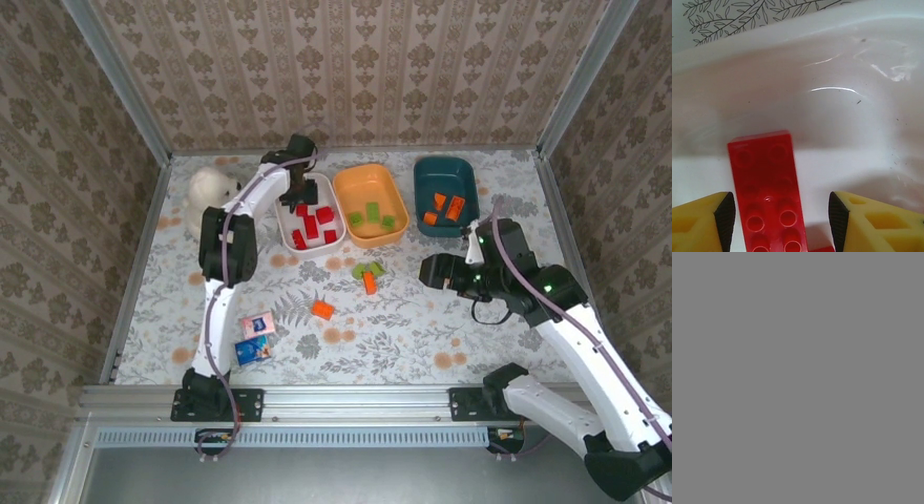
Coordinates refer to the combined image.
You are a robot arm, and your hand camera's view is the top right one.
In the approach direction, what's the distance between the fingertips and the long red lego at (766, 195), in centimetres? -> 0.6 cm.
